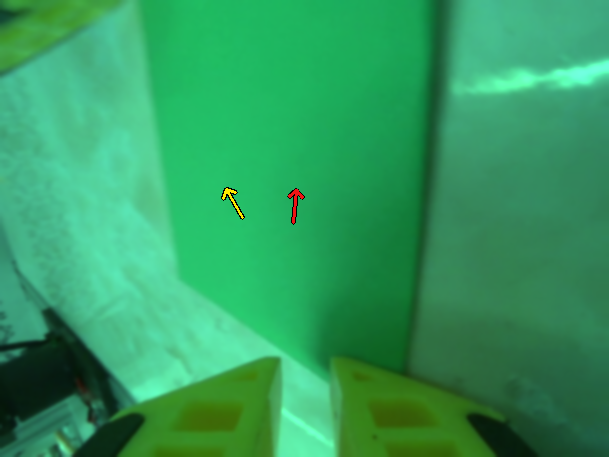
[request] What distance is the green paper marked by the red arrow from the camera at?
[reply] 3.4 inches
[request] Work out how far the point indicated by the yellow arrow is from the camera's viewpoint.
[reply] 4.1 inches
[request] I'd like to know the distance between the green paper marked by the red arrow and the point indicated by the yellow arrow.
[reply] 1.1 inches
